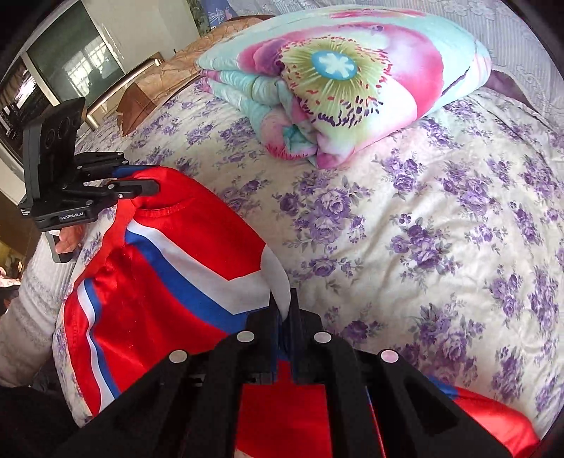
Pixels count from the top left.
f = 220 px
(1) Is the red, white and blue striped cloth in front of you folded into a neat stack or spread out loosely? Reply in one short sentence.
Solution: It is spread out loosely.
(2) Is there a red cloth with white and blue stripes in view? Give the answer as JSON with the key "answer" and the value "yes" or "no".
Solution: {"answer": "yes"}
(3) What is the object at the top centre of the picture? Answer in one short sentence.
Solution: It is a pastel blanket or quilt with a large flower pattern.
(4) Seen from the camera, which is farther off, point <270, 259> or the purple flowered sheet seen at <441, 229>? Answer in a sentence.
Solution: That would be the purple flowered sheet seen at <441, 229>.
